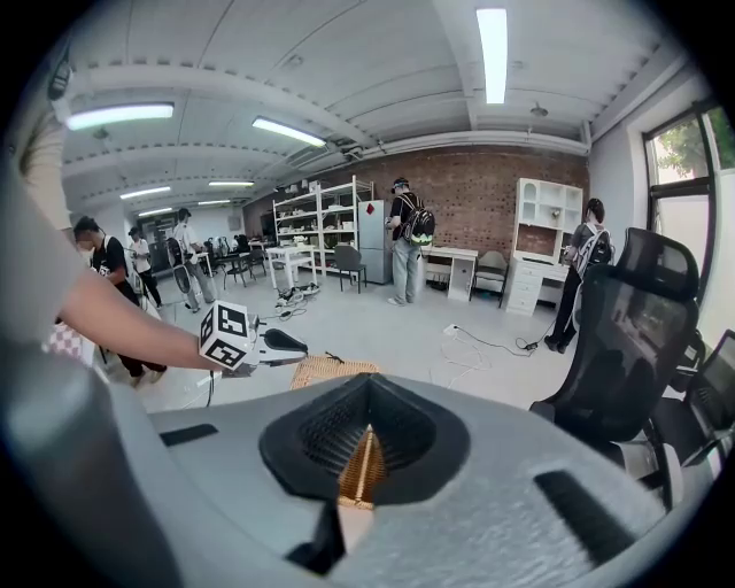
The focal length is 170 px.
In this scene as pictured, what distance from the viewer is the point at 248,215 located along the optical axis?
19.253 feet

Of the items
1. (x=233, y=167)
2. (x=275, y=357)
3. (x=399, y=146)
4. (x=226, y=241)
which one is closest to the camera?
(x=275, y=357)

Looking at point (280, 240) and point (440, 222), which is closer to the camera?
point (440, 222)

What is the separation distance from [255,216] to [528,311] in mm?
8222

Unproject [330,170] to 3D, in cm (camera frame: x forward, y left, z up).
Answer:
(374.7, 93.3, 289.8)

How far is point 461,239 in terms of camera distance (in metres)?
2.76

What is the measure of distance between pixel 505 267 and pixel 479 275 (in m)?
0.49

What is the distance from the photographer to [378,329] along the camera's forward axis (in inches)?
75.28

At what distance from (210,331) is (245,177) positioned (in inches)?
252.45

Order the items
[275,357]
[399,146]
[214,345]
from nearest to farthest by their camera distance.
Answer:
[214,345]
[275,357]
[399,146]

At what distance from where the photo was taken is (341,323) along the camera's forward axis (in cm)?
204.4

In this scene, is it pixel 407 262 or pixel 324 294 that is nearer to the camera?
pixel 407 262

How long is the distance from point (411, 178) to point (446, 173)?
25.03 inches

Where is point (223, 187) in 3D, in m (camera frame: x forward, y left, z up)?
(4.383, 4.918, 3.418)

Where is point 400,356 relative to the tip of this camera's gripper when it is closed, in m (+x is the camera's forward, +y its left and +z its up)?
(1.372, -0.294, -0.559)

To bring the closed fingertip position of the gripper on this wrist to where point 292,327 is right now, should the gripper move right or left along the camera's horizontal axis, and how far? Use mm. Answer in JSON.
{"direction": "left", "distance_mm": 892}

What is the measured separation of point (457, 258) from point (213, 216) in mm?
7858

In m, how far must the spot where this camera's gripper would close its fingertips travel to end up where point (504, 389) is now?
1.55

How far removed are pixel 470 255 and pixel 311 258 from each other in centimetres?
261.7

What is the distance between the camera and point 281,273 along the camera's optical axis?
169.34 inches

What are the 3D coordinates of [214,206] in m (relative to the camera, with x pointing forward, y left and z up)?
(4.833, 5.724, 3.056)

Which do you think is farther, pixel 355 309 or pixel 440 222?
pixel 440 222

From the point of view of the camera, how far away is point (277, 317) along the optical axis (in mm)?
2170

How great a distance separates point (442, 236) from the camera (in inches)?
114.77

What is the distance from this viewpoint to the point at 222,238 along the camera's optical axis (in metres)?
5.35

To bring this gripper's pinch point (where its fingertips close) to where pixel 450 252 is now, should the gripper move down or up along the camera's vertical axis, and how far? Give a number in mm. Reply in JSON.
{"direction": "up", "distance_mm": 616}

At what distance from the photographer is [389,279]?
349.6 cm
